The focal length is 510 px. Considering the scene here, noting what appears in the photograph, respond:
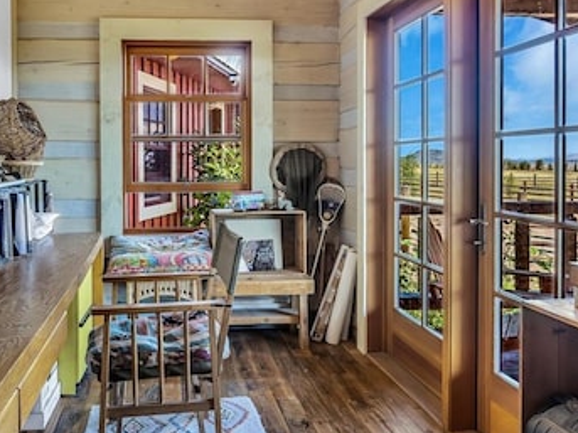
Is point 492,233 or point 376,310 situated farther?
point 376,310

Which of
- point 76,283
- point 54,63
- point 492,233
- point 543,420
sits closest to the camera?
point 543,420

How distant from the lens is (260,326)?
347 cm

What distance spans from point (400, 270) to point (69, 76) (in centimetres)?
245

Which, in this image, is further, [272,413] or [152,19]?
[152,19]

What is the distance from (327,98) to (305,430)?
7.07 feet

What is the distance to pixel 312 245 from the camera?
370 cm

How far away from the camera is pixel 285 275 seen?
3432 millimetres

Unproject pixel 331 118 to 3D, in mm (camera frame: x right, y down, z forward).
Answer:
(278, -693, 3630)

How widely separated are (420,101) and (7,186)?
6.96ft

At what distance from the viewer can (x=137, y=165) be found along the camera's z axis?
11.4ft

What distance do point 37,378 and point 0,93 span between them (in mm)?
2269

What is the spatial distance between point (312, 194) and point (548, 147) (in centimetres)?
180

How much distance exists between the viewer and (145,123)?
3.46 m

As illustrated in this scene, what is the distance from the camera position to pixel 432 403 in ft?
8.83

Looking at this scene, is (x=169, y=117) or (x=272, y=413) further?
(x=169, y=117)

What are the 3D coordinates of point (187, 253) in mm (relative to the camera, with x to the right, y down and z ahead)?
(-624, 220, 3093)

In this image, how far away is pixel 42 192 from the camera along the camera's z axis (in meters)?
2.72

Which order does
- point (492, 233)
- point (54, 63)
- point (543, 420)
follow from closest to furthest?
point (543, 420)
point (492, 233)
point (54, 63)

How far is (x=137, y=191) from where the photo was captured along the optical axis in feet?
11.3

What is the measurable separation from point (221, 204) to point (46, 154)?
4.11 ft

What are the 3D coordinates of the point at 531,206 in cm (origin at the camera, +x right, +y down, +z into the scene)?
(89, -5, 210)

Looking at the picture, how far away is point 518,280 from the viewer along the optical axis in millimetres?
2188
